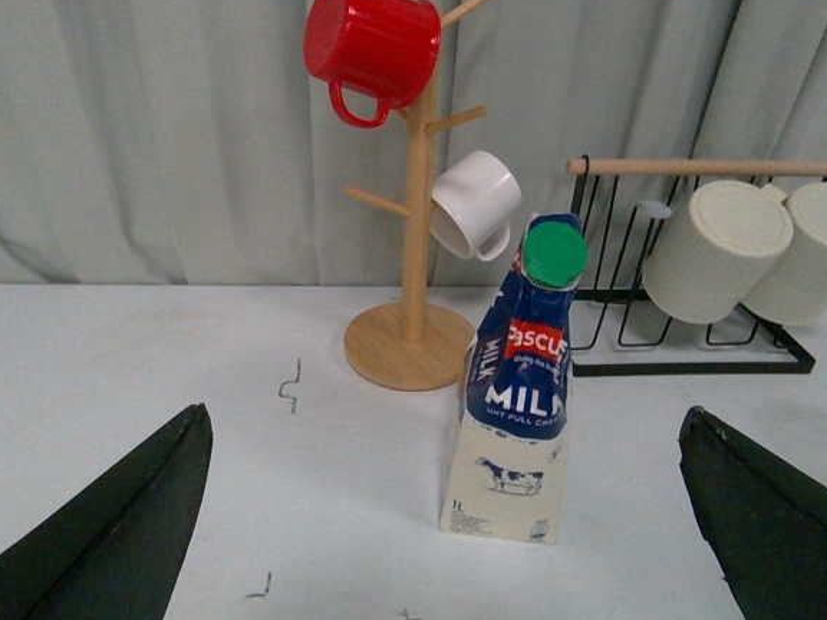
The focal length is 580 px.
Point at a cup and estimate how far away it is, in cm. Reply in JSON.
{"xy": [477, 195], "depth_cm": 46.5}
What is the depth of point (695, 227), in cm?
42.5
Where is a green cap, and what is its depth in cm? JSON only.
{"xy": [553, 246], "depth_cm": 27.0}
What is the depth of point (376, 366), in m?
0.50
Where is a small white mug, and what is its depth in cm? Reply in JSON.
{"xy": [720, 244], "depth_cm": 41.4}
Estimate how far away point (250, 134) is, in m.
0.52
